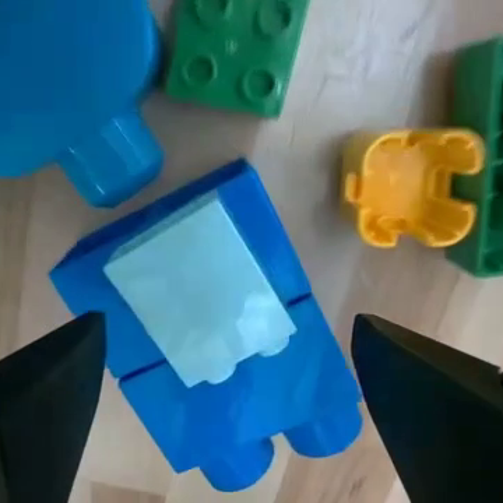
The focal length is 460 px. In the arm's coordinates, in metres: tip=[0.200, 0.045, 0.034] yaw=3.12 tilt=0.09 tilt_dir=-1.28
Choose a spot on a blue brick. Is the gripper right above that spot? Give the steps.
Blue brick: pixel (210, 329)
Spot straight below the gripper: (231, 318)
Offset right in the image ≈ -0.006 m
Offset up in the image ≈ -0.002 m
Image right, in the arm's axes = (cos(yaw), sin(yaw)) = (cos(3.12), sin(3.12)) = (-1.000, 0.022)
Image up, in the arm's axes = (-sin(yaw), cos(yaw)) = (-0.022, -1.000)
Move = offset right * image right + offset up * image up = -0.006 * (-1.000, 0.022) + (-0.002) * (-0.022, -1.000) = (0.006, 0.002) m
Goal = tip + move = (0.200, 0.045) + (0.006, 0.002) = (0.206, 0.047) m
Length of the move = sqrt(0.006^2 + 0.002^2) = 0.006 m
Lined up (within 0.02 m)? 0.006 < 0.02, so yes
